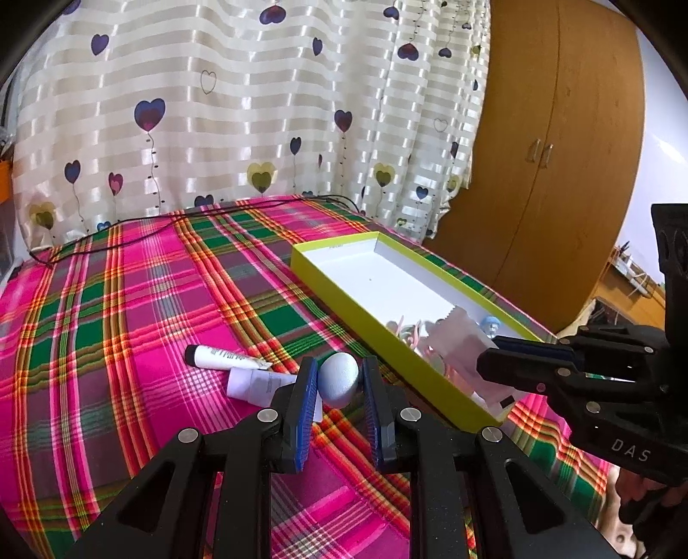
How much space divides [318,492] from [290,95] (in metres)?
0.667

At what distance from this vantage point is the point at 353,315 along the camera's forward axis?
0.246 metres

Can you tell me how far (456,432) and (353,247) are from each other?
1.063ft

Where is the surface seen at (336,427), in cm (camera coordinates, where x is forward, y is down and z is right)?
(17.2, 9.3, -0.4)

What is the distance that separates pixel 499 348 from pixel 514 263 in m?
1.008

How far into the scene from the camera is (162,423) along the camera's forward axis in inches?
5.47

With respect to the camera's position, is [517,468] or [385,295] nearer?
[517,468]

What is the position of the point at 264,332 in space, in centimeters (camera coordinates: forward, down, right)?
(23.5, 3.3, -7.1)

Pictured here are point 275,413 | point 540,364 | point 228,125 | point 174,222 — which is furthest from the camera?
point 228,125

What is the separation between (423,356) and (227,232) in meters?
0.343

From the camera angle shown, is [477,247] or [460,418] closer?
[460,418]

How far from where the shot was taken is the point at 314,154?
2.048ft

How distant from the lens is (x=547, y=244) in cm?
78.1

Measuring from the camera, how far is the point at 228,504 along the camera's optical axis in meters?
0.043

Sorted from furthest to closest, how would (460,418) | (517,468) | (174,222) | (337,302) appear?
(174,222) > (337,302) > (460,418) > (517,468)

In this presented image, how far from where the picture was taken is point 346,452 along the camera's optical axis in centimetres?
15.7

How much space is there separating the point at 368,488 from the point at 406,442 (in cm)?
10.0

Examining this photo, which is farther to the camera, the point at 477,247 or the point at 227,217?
the point at 477,247

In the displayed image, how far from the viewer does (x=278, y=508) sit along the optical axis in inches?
4.58

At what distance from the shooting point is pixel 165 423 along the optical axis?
14.0 centimetres

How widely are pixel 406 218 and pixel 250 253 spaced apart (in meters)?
0.746

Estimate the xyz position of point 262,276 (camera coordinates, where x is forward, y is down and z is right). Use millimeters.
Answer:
(307, -24, -95)

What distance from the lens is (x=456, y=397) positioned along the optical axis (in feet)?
0.576
